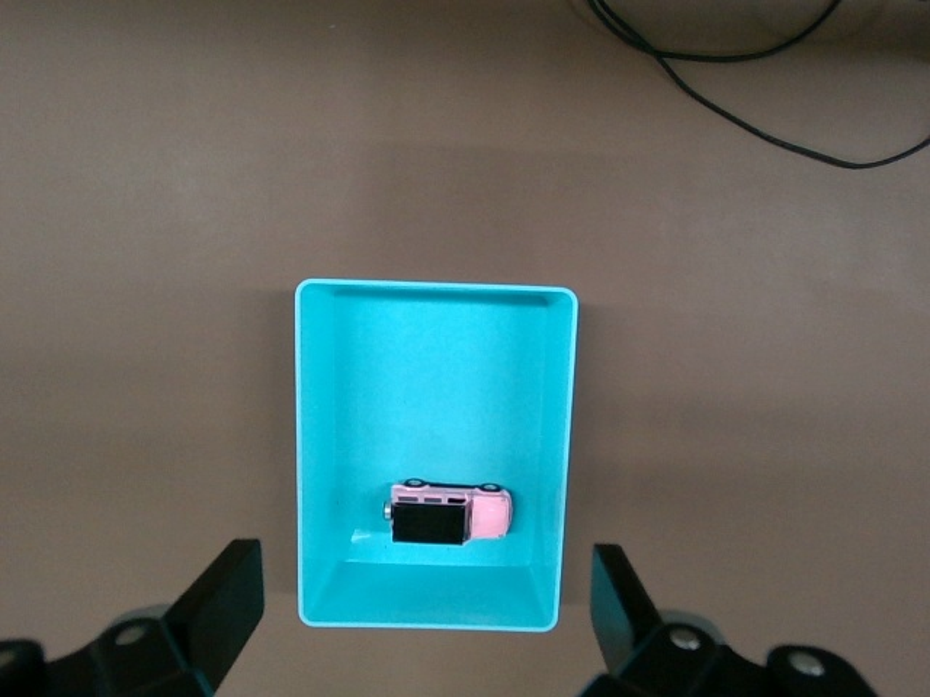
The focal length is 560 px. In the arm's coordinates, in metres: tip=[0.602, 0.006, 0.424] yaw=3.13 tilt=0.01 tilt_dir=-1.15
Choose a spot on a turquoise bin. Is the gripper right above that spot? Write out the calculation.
Turquoise bin: pixel (430, 381)
Going straight down, the gripper lands at: (455, 363)
Error right in the image ≈ -0.026 m
Error up in the image ≈ -0.018 m
Image right, in the arm's axes = (cos(yaw), sin(yaw)) = (cos(3.13), sin(3.13)) = (-1.000, 0.012)
Image up, in the arm's axes = (-sin(yaw), cos(yaw)) = (-0.012, -1.000)
Move = error right × image right + error up × image up = -0.026 × (-1.000, 0.012) + (-0.018) × (-0.012, -1.000) = (0.026, 0.018) m
Goal = tip + move = (0.602, 0.006) + (0.026, 0.018) = (0.628, 0.024) m
Length of the move = √(0.026² + 0.018²) = 0.032 m
Lined up (within 0.02 m)? 0.032 ≥ 0.02, so no
